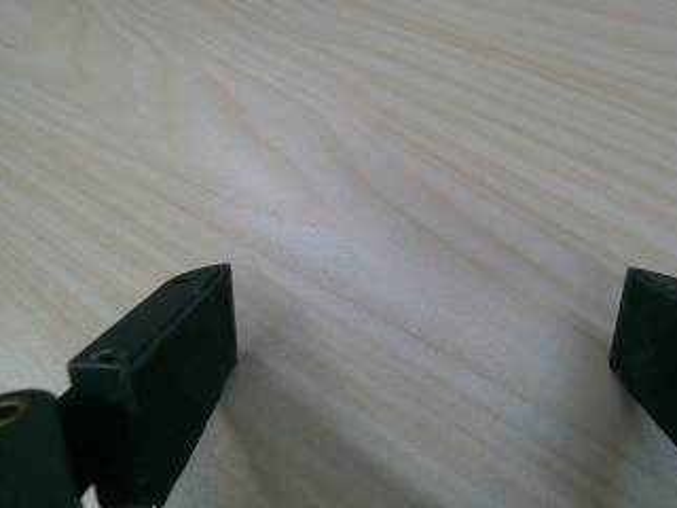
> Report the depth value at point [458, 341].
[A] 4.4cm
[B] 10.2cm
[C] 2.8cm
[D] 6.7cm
[B] 10.2cm
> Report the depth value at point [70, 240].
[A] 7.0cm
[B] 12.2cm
[B] 12.2cm
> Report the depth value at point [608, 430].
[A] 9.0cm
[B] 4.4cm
[A] 9.0cm
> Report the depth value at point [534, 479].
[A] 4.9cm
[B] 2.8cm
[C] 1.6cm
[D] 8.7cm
[D] 8.7cm
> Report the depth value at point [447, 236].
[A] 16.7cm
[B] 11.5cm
[B] 11.5cm
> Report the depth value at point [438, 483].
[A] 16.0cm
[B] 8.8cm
[B] 8.8cm
